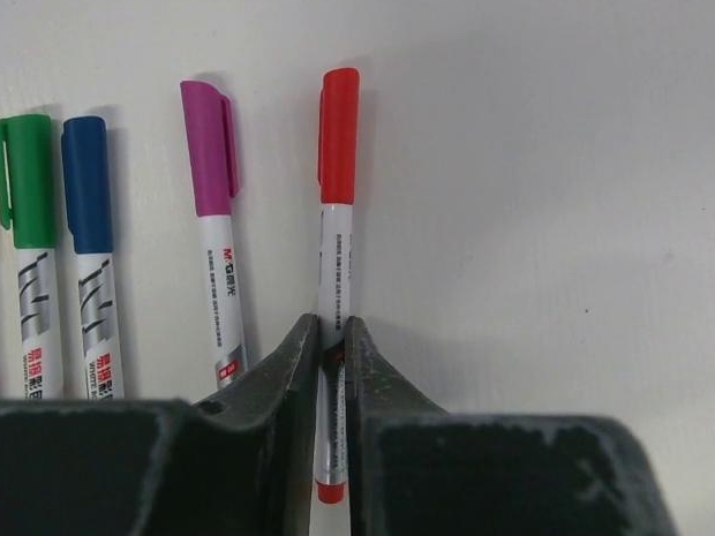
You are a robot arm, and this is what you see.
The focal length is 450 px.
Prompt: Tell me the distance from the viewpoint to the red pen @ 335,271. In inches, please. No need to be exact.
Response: Roughly 6 in from the viewpoint.

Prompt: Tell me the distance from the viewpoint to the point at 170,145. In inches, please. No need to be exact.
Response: Roughly 6 in from the viewpoint.

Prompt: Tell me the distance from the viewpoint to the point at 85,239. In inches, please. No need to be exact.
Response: Roughly 5 in from the viewpoint.

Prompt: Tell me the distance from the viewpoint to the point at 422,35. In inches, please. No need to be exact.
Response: Roughly 6 in from the viewpoint.

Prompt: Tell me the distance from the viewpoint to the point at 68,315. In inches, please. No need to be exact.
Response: Roughly 6 in from the viewpoint.

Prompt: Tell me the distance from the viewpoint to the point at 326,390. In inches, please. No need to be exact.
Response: Roughly 3 in from the viewpoint.

